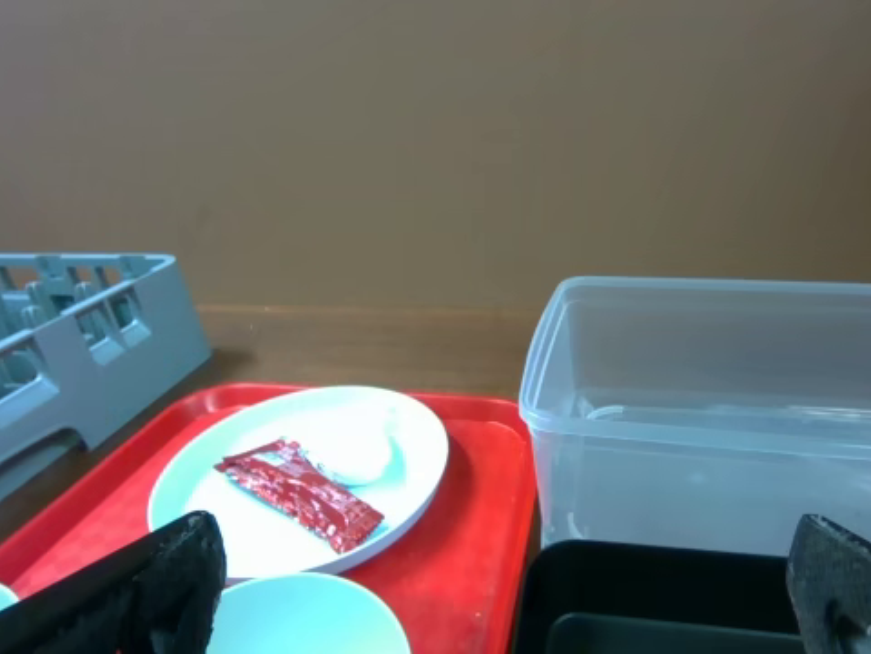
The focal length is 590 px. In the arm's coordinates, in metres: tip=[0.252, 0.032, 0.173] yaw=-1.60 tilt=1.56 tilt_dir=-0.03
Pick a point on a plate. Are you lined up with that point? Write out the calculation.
Plate: pixel (271, 547)
Spot straight below the gripper: below the picture
Error right in the picture ≈ -0.144 m
Error up in the picture ≈ 0.177 m
Picture right, in the arm's axes = (cos(yaw), sin(yaw)) = (cos(-1.60), sin(-1.60)) = (-0.029, -1.000)
Picture up, in the arm's axes = (-sin(yaw), cos(yaw)) = (1.000, -0.029)
Move = error right × picture right + error up × picture up = -0.144 × (-0.029, -1.000) + 0.177 × (1.000, -0.029) = (0.181, 0.139) m
Target = tip + move = (0.252, 0.032) + (0.181, 0.139) = (0.433, 0.171) m
Distance to move = √(0.181² + 0.139²) = 0.228 m
Lined up (within 0.02 m)? 0.228 ≥ 0.02, so no
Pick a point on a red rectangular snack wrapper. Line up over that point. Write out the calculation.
Red rectangular snack wrapper: pixel (271, 471)
Spot straight below the gripper: below the picture
Error right in the picture ≈ -0.162 m
Error up in the picture ≈ 0.231 m
Picture right, in the arm's axes = (cos(yaw), sin(yaw)) = (cos(-1.60), sin(-1.60)) = (-0.029, -1.000)
Picture up, in the arm's axes = (-sin(yaw), cos(yaw)) = (1.000, -0.029)
Move = error right × picture right + error up × picture up = -0.162 × (-0.029, -1.000) + 0.231 × (1.000, -0.029) = (0.236, 0.155) m
Target = tip + move = (0.252, 0.032) + (0.236, 0.155) = (0.488, 0.187) m
Distance to move = √(0.236² + 0.155²) = 0.282 m
Already lined up (within 0.02 m)? 0.282 ≥ 0.02, so no
